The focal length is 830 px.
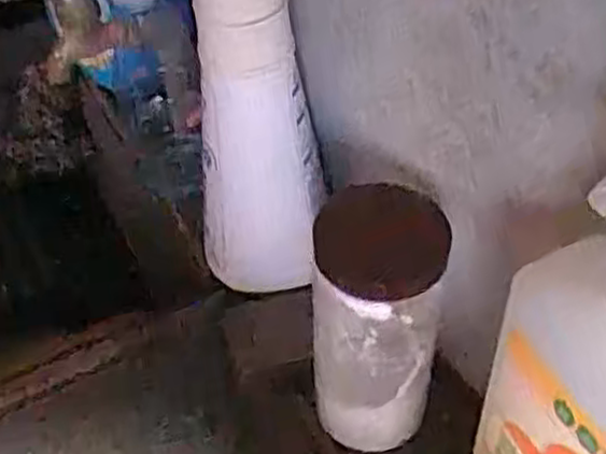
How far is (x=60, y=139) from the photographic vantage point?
74.2 cm

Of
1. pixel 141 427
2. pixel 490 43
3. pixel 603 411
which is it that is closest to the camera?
pixel 603 411

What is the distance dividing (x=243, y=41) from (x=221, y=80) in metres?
0.029

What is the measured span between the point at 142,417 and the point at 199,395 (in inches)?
1.61

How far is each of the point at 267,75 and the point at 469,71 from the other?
112mm

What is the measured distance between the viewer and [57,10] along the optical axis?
547 millimetres

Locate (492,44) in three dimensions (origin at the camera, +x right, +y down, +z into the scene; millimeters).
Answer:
(82, -79, 359)

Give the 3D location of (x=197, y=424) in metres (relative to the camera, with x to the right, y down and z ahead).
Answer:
(-0.069, 0.129, 0.547)

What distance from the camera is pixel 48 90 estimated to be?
0.696 meters

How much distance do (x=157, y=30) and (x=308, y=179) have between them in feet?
0.446

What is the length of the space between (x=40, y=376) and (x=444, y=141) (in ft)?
0.938

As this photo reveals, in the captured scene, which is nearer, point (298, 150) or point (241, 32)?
point (241, 32)

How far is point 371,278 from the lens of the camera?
1.212 feet

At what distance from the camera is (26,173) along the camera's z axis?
2.517 ft

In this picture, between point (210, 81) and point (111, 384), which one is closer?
point (210, 81)

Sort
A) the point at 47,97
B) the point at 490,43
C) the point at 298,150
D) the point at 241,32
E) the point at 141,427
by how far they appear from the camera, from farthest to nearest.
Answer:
the point at 47,97 > the point at 141,427 > the point at 298,150 > the point at 241,32 > the point at 490,43

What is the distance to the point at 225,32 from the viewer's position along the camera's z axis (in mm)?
416

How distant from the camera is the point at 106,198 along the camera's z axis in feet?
2.624

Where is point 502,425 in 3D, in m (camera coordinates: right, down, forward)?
(0.081, 0.081, 0.343)

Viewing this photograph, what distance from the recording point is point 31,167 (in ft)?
2.499

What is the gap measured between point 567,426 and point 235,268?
0.882 ft

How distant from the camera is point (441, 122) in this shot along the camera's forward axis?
0.403 meters

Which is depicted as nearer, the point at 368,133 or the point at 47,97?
the point at 368,133
